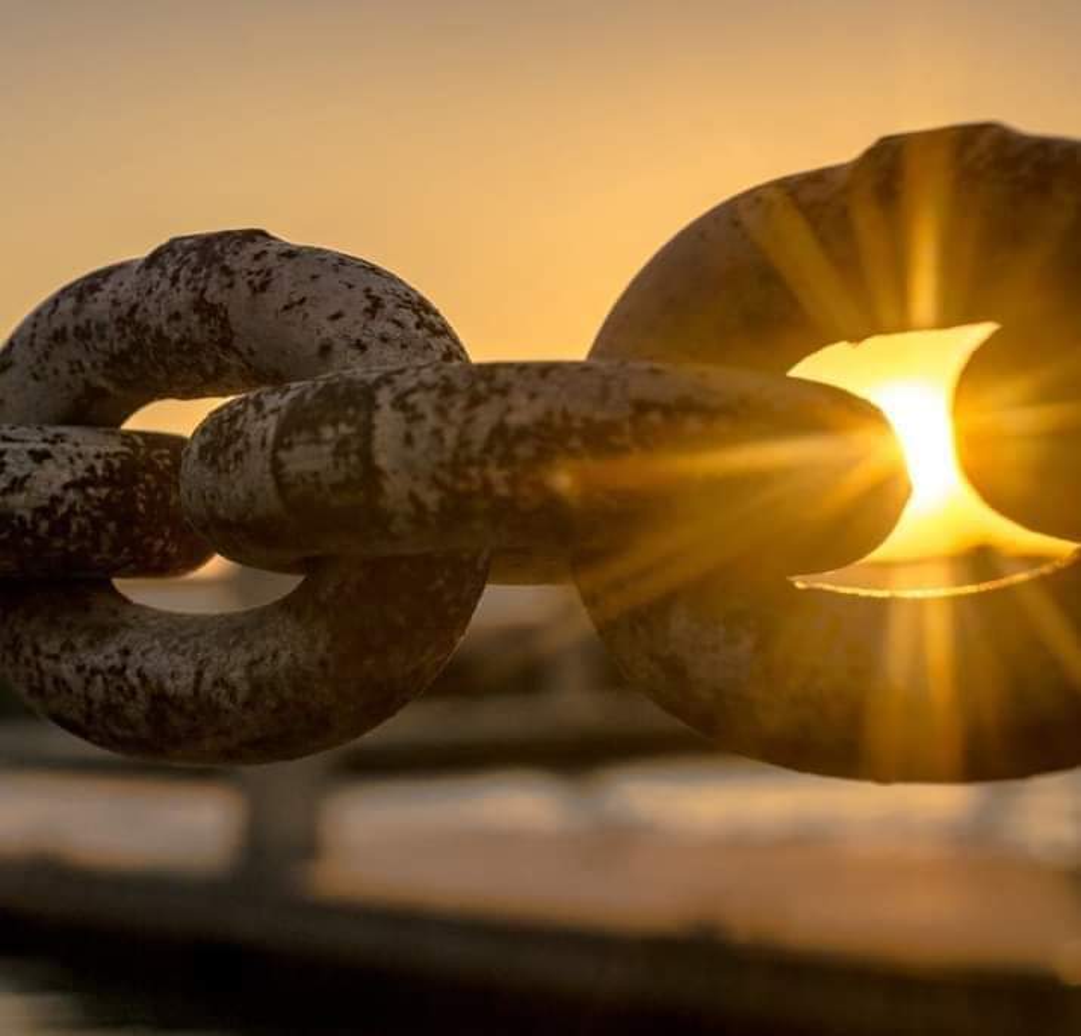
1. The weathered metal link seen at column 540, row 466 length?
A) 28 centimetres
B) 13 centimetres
B
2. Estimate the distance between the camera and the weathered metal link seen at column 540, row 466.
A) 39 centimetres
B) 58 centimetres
B
